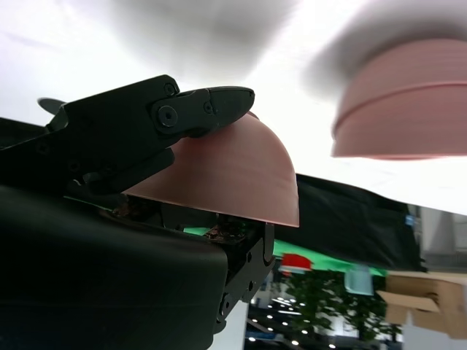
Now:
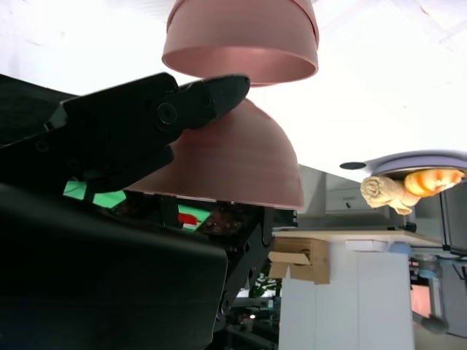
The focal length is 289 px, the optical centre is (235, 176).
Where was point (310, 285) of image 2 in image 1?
[442, 337]
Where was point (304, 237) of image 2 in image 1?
[429, 278]
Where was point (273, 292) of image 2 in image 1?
[388, 336]
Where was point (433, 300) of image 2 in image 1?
out of view
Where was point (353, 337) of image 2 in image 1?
out of view
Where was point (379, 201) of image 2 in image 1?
out of view
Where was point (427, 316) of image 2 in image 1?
out of view
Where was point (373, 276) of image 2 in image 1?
out of view
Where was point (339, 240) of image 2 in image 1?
out of view
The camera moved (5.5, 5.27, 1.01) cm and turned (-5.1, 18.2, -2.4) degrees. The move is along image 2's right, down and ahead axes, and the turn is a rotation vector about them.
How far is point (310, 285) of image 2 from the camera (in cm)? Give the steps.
In image 1: (442, 337)
Lens distortion: small
With the camera's turn undone = (442, 337) rotated by (5.1, -18.2, 2.4) degrees = (316, 290)
Shift in x = 316 - 310 = 6 px, too small to triangulate
Estimated depth ≈ 223.4 cm
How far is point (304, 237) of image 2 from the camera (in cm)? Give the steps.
In image 1: (429, 278)
Lens distortion: small
With the camera's turn undone = (429, 278) rotated by (5.1, -18.2, 2.4) degrees = (310, 243)
Shift in x = 310 - 304 = 6 px, too small to triangulate
Estimated depth ≈ 203.7 cm
